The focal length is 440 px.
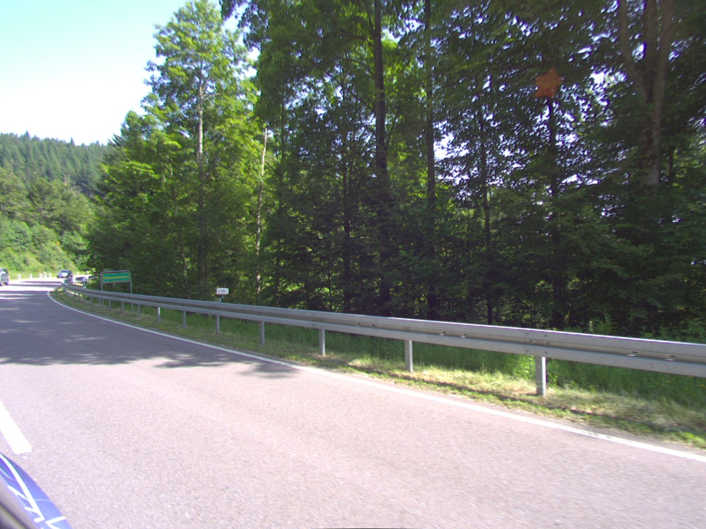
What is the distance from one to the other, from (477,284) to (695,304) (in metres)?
4.20

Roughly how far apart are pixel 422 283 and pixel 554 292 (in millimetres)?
2992

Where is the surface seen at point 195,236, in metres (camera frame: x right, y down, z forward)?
(-11.08, -1.89, 31.40)

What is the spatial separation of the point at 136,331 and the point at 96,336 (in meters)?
1.19

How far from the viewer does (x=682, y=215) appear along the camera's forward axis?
9.03 metres

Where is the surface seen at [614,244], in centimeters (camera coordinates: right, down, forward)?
(506, -38, 833)

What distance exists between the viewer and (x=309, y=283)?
14.6 metres

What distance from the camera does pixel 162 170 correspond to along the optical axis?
27.3m

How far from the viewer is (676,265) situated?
26.1ft

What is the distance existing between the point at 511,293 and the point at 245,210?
22.7 meters

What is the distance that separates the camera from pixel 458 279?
33.2 feet

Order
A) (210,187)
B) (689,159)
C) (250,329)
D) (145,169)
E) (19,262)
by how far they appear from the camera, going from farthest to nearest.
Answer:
1. (19,262)
2. (210,187)
3. (145,169)
4. (250,329)
5. (689,159)

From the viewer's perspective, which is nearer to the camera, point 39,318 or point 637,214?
point 637,214

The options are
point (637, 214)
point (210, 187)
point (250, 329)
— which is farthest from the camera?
point (210, 187)

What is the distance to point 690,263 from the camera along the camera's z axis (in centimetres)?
792

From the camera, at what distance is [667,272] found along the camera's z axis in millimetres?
8607

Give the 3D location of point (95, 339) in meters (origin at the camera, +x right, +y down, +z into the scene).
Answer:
(-6.04, 1.71, 10.57)

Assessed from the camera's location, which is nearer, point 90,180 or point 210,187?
point 210,187

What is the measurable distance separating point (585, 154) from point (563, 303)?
3.02 m

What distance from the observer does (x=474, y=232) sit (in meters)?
10.7

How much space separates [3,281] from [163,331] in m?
47.9

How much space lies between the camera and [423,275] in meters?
10.3

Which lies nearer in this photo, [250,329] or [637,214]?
[637,214]
